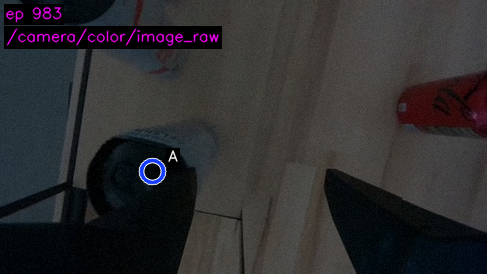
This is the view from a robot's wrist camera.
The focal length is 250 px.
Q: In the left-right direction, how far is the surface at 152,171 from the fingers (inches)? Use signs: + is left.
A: 2.2
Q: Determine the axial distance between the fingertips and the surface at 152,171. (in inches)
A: 0.5
